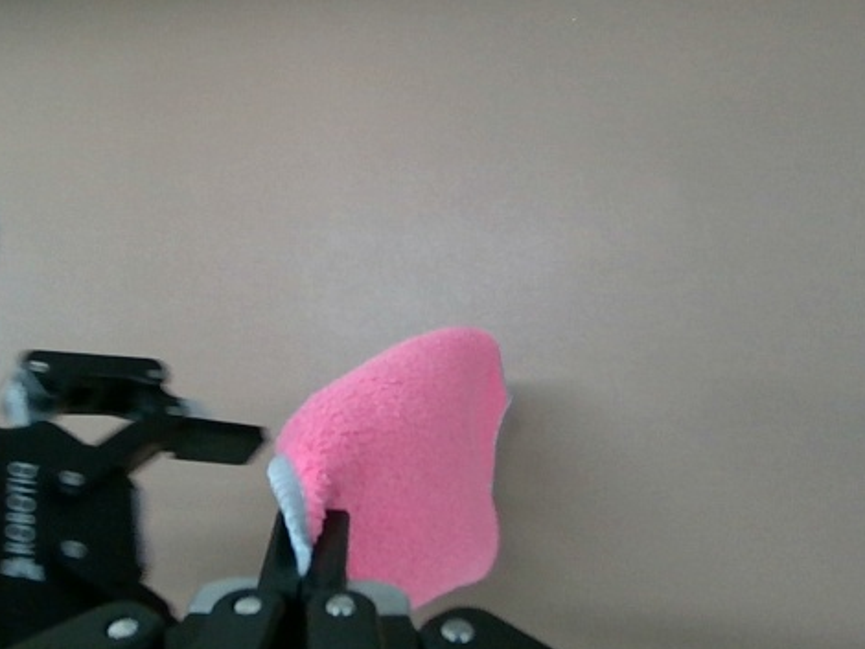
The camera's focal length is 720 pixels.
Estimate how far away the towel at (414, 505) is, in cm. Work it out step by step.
True span ≈ 6.5 cm
Endpoints: (366, 363), (445, 594)
Span in pixels = √((445 - 366)² + (594 - 363)²) = 244 px
Depth = focal length · true span / span in pixels = 720 · 6.5 / 244 = 19.2 cm
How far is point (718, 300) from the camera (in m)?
0.494
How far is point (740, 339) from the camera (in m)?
0.486
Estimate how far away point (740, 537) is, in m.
0.468
